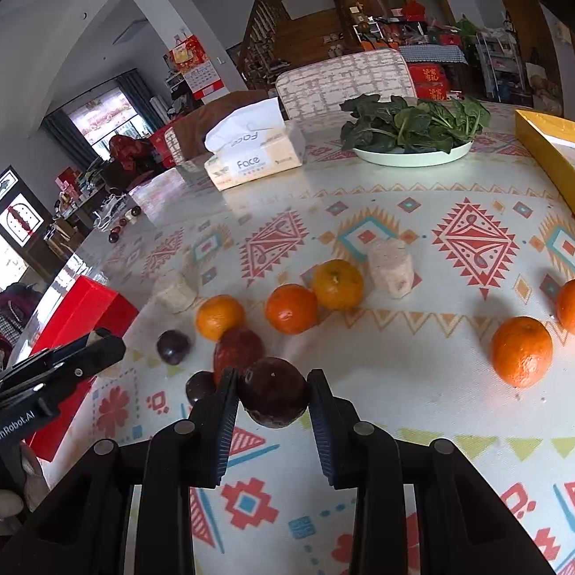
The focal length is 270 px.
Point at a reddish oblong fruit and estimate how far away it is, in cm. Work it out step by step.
Pixel: (239, 349)
Edge pixels: (212, 359), (261, 340)
Size in the image = √((261 − 212)² + (359 − 340)²) = 53 px
True size ≈ 3.3 cm
Distance from the camera = focal length × true size / size in the image = 270 × 3.3 / 53 = 16.8 cm
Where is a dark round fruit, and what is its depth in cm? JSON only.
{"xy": [274, 397], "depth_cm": 10.3}
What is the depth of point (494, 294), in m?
0.131
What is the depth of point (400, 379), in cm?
13.4
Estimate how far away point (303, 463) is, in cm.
12.9
